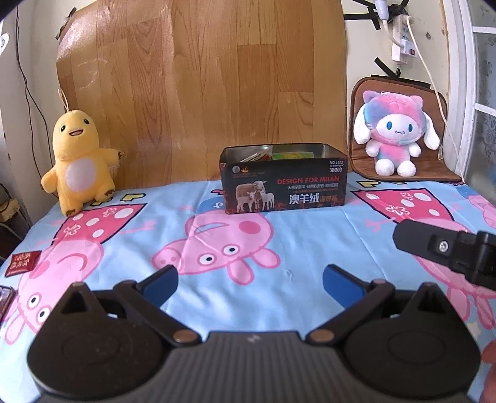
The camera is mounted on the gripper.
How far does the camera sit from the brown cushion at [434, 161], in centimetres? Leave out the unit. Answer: 54.1
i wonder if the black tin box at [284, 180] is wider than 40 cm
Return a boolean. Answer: False
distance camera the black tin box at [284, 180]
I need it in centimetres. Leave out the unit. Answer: 33.9
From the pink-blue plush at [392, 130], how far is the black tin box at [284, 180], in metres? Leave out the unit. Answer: 0.294
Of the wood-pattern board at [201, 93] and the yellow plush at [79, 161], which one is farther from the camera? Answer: wood-pattern board
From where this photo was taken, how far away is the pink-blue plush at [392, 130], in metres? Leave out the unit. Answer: 0.410
